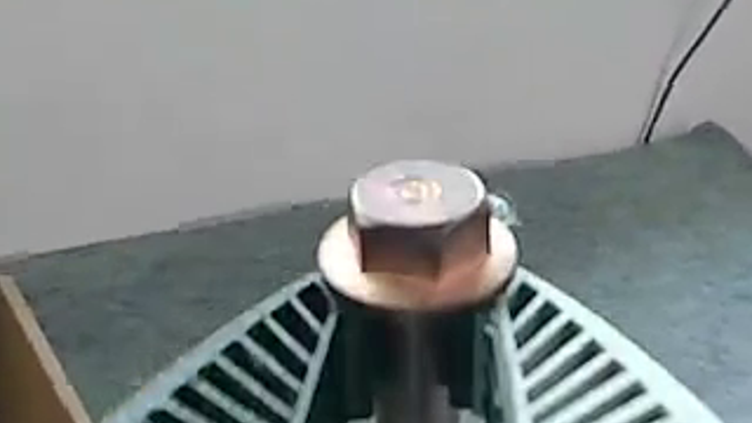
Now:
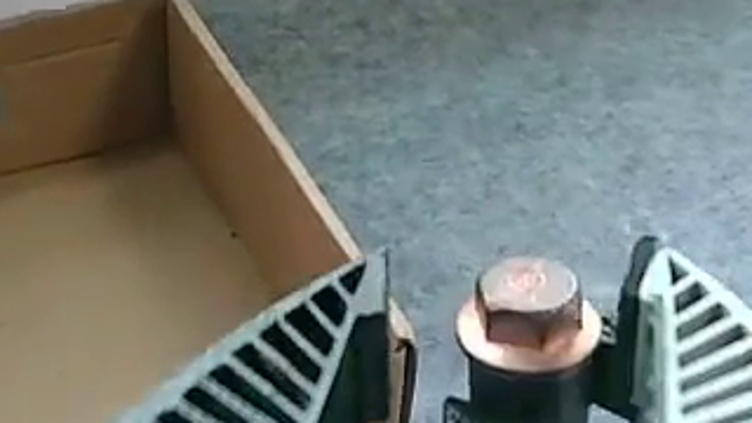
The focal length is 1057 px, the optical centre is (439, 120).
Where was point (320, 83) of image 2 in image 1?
[156, 364]
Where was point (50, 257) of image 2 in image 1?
out of view
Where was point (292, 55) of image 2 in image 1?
[127, 332]
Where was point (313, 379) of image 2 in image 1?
on the gripper
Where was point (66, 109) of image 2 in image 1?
out of view
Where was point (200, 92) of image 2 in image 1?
[19, 383]
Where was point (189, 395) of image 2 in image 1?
on the gripper
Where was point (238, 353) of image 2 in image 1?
on the gripper
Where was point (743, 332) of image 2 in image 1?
on the gripper
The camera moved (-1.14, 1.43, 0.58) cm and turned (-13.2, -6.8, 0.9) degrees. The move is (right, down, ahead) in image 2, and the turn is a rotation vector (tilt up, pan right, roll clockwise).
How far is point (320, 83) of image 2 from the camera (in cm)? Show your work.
Match in image 1: (156, 364)
Lens distortion: small
Without the rotation = (156, 364) rotated by (13.2, 6.8, -0.9) degrees = (295, 116)
Disparity in y = 116 - 83 = 33 px
Pixels from centre = 116 - 120 = -4 px
Depth = (focal length * move down - pixels from centre * move ahead) / disparity = (1057 * 1.43 - (-4) * 0.58) / 33 = (1511.51 - (-2.32)) / 33 = 1513.83 / 33 = 45.9 cm
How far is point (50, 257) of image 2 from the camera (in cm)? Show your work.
Match in image 1: out of view, so can't triangulate
Estimated depth ~ 37.0 cm
